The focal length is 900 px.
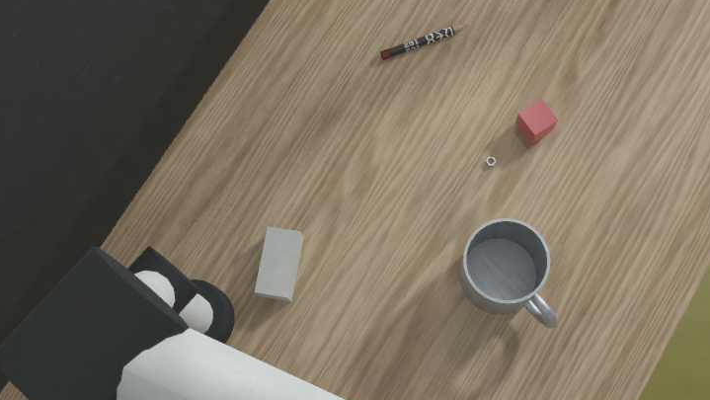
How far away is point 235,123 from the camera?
101.4cm

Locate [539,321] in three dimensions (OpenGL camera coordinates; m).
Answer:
(0.188, -0.124, -0.909)

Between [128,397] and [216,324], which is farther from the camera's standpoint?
[216,324]

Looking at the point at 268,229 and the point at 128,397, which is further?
the point at 268,229

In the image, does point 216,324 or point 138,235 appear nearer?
point 216,324

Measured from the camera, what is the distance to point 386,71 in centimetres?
101.7

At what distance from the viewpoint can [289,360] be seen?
3.098 ft

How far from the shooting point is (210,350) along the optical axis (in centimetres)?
41.9

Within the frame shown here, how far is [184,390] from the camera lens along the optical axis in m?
0.405

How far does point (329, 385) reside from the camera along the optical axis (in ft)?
3.068

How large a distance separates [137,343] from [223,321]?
528 mm

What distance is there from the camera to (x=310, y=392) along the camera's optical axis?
427mm

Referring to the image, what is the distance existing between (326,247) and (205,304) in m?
0.147

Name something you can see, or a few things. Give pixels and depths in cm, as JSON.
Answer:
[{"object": "cube", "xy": [536, 120], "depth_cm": 95.9}, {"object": "block", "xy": [278, 264], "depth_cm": 94.1}, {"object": "pencil", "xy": [421, 41], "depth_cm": 101.2}, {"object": "mug", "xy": [507, 270], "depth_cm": 94.8}]

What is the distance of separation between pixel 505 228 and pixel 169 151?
0.384 m

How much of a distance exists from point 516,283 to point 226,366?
1.894ft

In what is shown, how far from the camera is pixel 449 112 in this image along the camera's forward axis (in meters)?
1.000

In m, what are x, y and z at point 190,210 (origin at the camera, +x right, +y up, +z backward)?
(-0.182, -0.012, -0.992)
